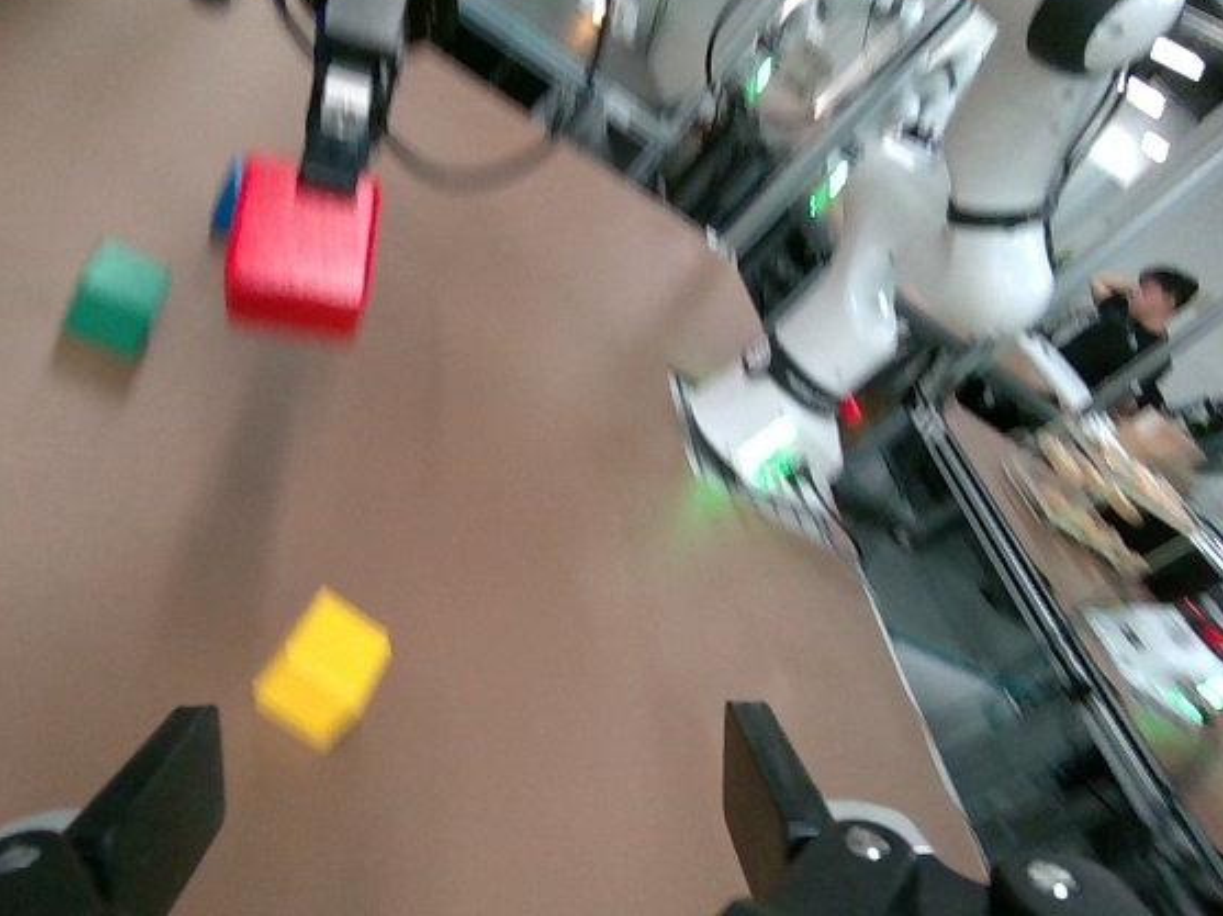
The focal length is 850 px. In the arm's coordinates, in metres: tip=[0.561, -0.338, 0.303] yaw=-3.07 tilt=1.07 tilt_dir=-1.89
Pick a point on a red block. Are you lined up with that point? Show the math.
Red block: at (299, 255)
Spot straight below the gripper: below the picture
Gap right in the picture ≈ -0.048 m
Gap up in the picture ≈ 0.263 m
Picture right, in the arm's axes = (cos(yaw), sin(yaw)) = (cos(-3.07), sin(-3.07)) = (-0.997, -0.072)
Picture up, in the arm's axes = (-sin(yaw), cos(yaw)) = (0.072, -0.997)
Move = gap right × picture right + gap up × picture up = -0.048 × (-0.997, -0.072) + 0.263 × (0.072, -0.997) = (0.067, -0.259) m
Target = tip + move = (0.561, -0.338) + (0.067, -0.259) = (0.628, -0.597) m
Length of the move = √(0.067² + (-0.259)²) = 0.268 m
Lined up (within 0.02 m)? 0.268 ≥ 0.02, so no
